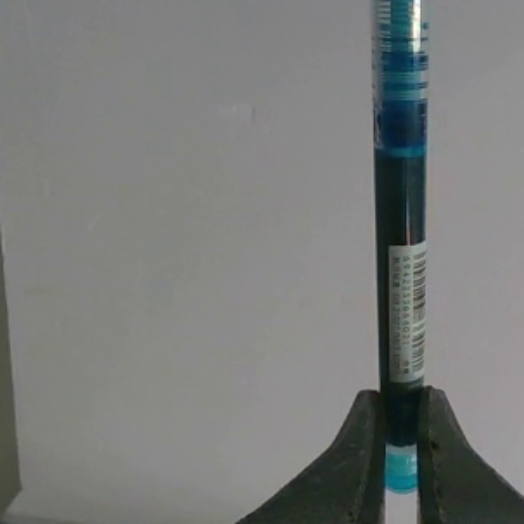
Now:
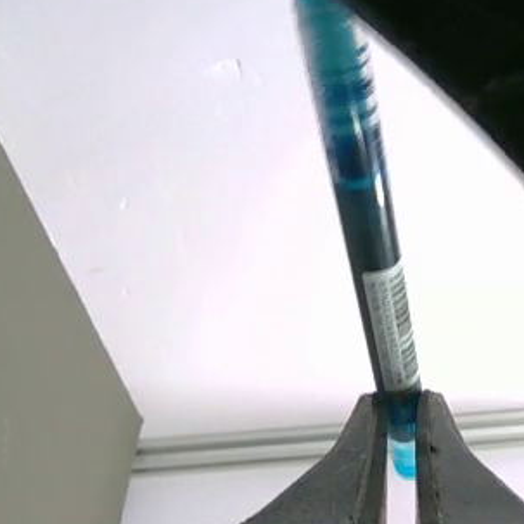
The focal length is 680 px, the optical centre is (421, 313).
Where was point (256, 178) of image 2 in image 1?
[235, 231]
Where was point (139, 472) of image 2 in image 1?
out of view
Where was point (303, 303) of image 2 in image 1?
[242, 384]
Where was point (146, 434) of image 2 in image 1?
[17, 509]
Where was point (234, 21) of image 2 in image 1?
[262, 69]
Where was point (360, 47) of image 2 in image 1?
moved
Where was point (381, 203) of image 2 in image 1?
moved
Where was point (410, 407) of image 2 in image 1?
on the gripper
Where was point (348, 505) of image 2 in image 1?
on the gripper
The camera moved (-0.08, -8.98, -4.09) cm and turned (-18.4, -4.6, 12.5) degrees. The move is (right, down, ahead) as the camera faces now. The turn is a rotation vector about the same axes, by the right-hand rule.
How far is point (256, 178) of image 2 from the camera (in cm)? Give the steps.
In image 1: (235, 231)
Lens distortion: small
With the camera's turn undone = (235, 231) rotated by (18.4, 4.6, -12.5) degrees = (240, 39)
Parallax in y = 39 - 178 = -139 px
Pixels from centre = 39 - 313 = -274 px
Depth = (focal length · move down - pixels from centre · move ahead) / parallax = (680 · (-8.98) - (-274) · (-4.09)) / (-139) = (-6106.4 - 1120.66) / (-139) = -7227.06 / (-139) = 52.0 cm
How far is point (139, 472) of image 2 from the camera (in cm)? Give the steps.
In image 1: out of view, so can't triangulate
Estimated depth ≈ 73.8 cm
